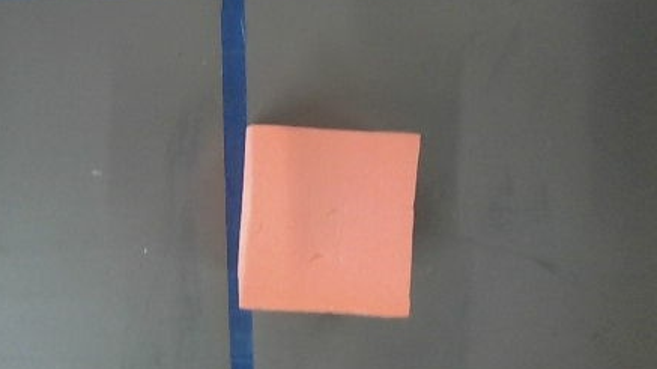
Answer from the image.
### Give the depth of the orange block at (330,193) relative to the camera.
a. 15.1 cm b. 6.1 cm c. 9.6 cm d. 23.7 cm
d

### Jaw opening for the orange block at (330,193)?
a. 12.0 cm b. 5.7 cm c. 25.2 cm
b

